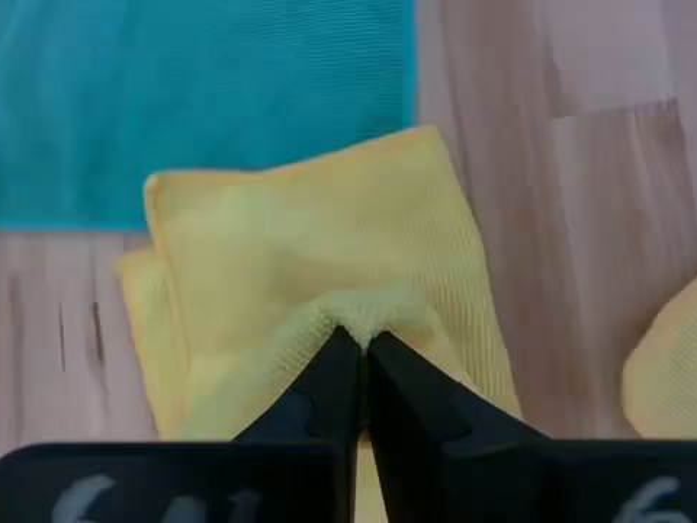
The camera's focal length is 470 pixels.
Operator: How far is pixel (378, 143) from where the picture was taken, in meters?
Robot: ~0.191 meters
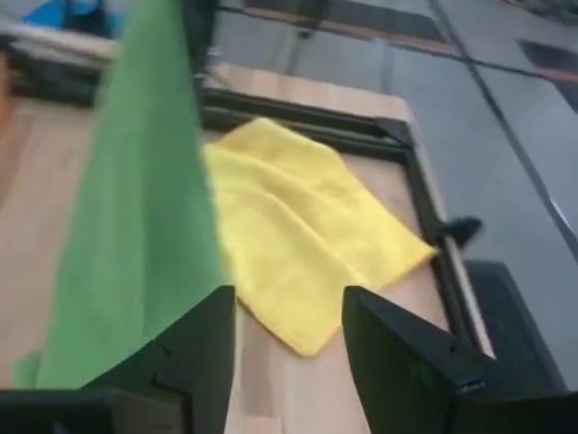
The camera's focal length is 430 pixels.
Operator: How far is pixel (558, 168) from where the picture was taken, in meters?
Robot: ~2.444 meters
